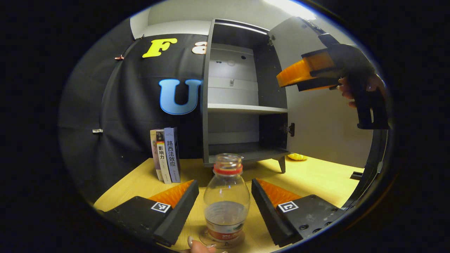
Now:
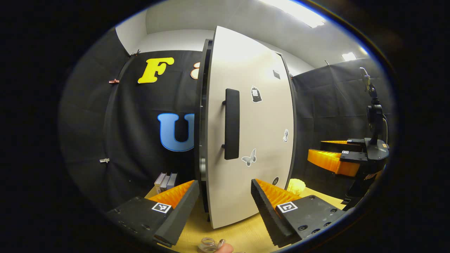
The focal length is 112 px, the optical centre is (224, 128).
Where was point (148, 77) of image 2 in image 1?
[152, 52]
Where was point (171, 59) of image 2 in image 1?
[175, 39]
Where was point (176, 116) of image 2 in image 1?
[177, 81]
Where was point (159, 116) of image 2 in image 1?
[160, 82]
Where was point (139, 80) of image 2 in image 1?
[144, 55]
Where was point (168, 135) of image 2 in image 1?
[168, 98]
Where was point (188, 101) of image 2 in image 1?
[190, 69]
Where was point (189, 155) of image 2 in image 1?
[188, 119]
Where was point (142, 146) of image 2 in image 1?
[140, 111]
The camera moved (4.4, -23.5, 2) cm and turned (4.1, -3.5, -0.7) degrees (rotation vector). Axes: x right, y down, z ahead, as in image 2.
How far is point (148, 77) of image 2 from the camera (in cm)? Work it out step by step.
Match in image 1: (152, 52)
Lens distortion: too large to triangulate
Estimated depth ≈ 66.4 cm
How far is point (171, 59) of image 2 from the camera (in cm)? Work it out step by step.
Match in image 1: (175, 39)
Lens distortion: too large to triangulate
Estimated depth ≈ 75.5 cm
